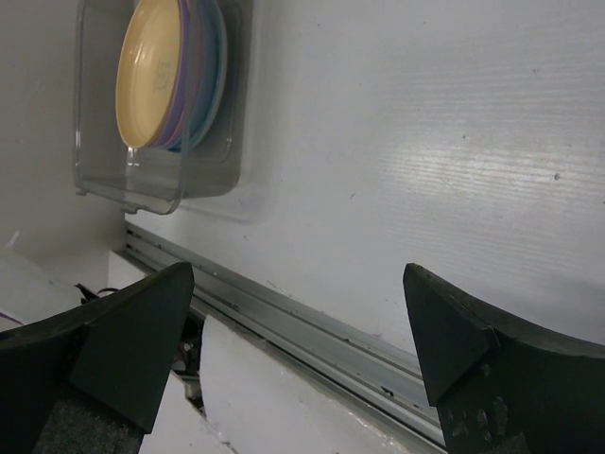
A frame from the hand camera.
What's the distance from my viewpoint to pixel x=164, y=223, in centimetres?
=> 58.0 cm
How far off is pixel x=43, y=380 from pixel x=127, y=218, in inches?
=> 27.8 in
